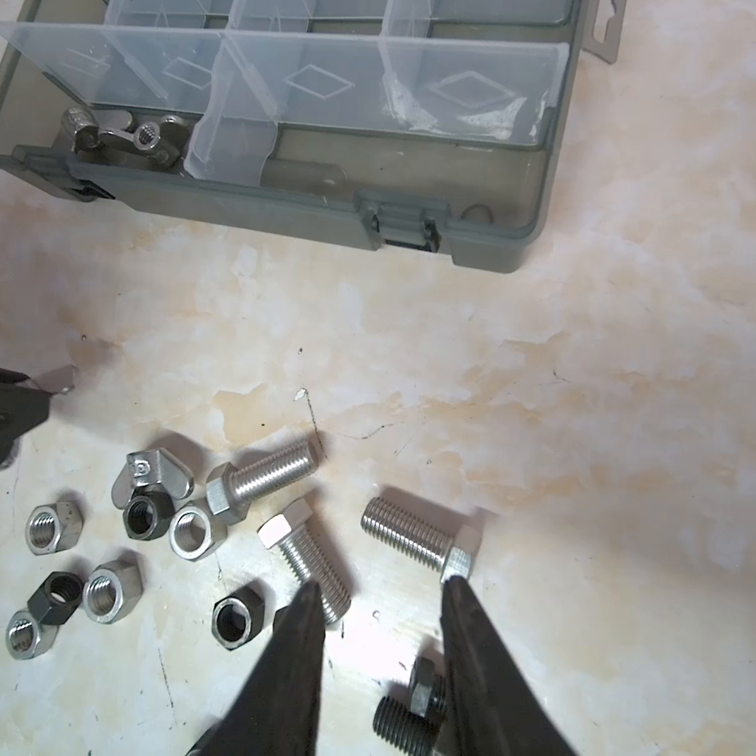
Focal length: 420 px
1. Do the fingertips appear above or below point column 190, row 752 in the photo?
In the photo, the fingertips are above point column 190, row 752.
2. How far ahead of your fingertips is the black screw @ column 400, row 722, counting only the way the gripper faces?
1.1 in from the fingertips.
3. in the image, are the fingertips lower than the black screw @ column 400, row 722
No.
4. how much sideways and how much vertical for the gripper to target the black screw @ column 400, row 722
Move 0.3 in to the right and 4.3 in down.
